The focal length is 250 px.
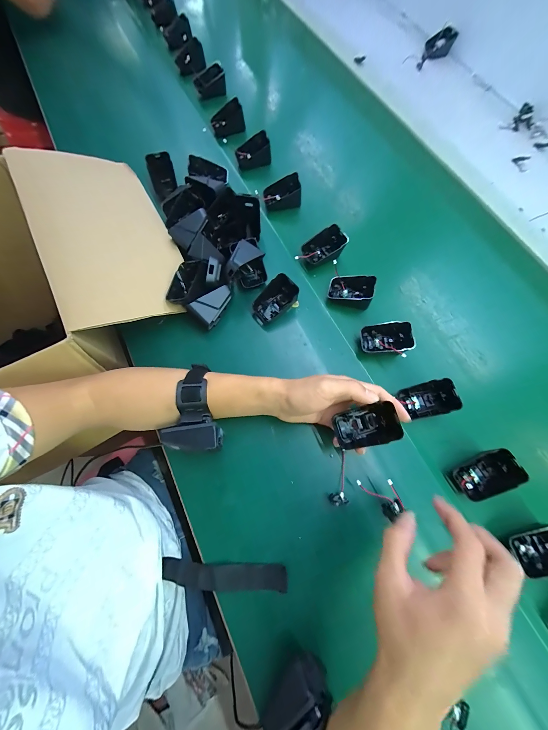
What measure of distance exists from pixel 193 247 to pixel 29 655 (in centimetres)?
46.8

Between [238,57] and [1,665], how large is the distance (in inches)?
68.23

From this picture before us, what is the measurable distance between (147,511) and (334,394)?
0.318 meters

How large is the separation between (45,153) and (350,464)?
67.9cm

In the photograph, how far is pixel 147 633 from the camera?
0.995ft

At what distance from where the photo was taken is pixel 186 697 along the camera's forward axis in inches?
30.61

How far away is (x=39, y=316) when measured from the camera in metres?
0.552

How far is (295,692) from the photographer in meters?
0.223

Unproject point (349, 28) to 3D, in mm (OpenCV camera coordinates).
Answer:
(255, -1146, 857)

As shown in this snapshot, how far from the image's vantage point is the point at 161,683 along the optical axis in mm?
344

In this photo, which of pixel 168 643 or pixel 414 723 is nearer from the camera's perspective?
pixel 414 723

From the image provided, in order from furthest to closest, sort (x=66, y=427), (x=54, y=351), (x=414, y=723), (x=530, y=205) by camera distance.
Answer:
(x=530, y=205) → (x=54, y=351) → (x=66, y=427) → (x=414, y=723)

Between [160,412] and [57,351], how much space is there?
14.3 cm

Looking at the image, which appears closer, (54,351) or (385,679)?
(385,679)

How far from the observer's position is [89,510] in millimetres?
285

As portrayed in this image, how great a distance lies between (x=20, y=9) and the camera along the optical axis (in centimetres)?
68.6

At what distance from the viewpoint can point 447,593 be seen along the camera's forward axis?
0.183m

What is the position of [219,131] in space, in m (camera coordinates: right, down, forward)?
(-0.115, -0.493, 0.531)

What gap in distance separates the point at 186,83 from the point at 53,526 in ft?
2.969

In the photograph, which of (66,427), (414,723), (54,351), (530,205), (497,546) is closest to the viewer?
(414,723)

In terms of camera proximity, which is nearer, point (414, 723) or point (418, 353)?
point (414, 723)

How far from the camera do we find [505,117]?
578mm

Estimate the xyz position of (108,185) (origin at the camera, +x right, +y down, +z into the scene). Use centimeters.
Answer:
(-31.5, -34.1, 47.9)
